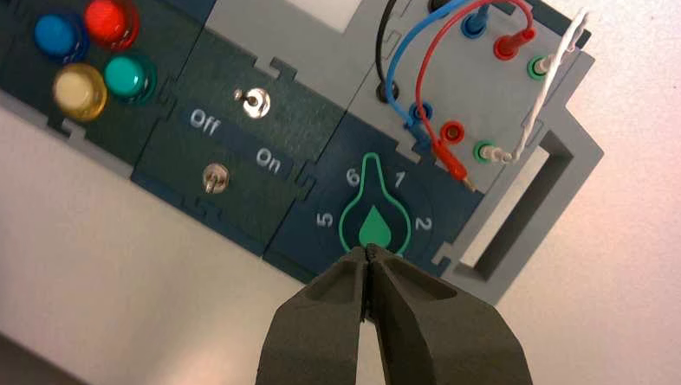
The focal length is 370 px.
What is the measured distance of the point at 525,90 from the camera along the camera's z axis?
0.699 ft

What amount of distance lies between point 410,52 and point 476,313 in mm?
173

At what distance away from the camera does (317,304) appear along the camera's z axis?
0.09 meters

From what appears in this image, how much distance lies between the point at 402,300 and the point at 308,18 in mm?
184

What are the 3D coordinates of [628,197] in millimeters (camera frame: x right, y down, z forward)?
(241, 4, 303)

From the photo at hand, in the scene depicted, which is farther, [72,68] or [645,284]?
[645,284]

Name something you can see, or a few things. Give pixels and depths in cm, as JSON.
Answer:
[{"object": "green knob", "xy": [374, 220], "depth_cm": 21.1}]

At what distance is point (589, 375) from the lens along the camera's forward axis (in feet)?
1.08

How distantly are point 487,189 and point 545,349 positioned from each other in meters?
0.20

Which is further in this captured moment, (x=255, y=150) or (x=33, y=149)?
(x=33, y=149)

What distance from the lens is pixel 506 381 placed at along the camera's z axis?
70 mm

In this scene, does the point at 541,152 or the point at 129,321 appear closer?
the point at 541,152

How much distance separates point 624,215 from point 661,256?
49 mm

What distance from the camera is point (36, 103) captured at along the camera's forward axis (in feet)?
0.77

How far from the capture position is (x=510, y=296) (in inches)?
12.71

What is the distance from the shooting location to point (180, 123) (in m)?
0.23

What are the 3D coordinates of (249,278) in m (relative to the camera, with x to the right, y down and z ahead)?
(-0.082, 0.078, 0.334)

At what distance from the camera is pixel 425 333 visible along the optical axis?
74mm
